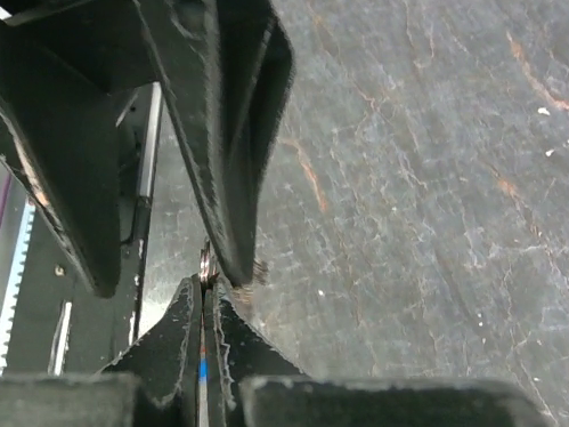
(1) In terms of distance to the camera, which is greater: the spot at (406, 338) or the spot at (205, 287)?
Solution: spot at (406, 338)
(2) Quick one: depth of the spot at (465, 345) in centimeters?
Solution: 42.4
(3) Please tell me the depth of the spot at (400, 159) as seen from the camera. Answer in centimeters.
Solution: 49.8
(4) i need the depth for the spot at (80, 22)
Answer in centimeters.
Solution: 14.3
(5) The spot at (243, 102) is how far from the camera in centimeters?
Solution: 14.2
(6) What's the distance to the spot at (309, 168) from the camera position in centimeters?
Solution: 49.2
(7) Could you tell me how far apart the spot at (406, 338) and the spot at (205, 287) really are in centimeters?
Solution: 32.9
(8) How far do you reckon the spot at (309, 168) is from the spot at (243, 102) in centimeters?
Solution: 35.2
